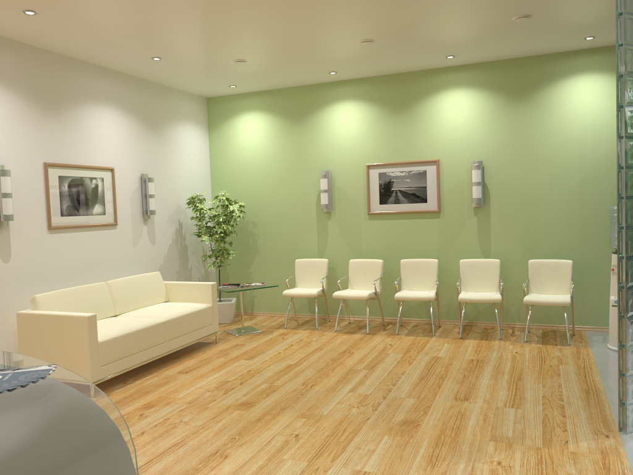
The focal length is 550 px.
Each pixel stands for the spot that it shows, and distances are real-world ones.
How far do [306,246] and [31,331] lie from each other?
3.89 meters

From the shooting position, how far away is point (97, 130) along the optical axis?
6.34 metres

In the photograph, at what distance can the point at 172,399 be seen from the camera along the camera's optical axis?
15.5 feet

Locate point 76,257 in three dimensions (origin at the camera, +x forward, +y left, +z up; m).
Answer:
(6.04, 2.64, -0.22)

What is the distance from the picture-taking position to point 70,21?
4909 mm

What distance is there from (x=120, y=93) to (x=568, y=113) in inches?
213

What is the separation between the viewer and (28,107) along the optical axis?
549cm

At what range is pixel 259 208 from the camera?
8.22 m

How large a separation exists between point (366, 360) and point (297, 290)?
1.96 m

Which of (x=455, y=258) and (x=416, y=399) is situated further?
(x=455, y=258)

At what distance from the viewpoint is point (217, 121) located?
27.5 ft

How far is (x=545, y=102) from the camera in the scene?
665 cm

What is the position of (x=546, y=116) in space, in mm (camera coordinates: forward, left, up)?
(6652, -2794, 1467)

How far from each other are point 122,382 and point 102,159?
265 centimetres

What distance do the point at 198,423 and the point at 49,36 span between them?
391 cm

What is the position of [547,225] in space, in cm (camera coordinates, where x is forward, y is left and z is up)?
(673, -283, 15)

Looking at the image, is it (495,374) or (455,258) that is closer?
(495,374)

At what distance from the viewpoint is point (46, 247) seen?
18.6 ft

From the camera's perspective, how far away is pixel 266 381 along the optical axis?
513 centimetres

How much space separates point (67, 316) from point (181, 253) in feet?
9.72

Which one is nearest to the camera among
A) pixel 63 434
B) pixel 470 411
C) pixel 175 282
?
pixel 63 434

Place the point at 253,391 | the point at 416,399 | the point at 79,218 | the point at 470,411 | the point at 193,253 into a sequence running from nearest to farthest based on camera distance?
the point at 470,411, the point at 416,399, the point at 253,391, the point at 79,218, the point at 193,253

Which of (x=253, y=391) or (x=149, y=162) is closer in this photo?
(x=253, y=391)
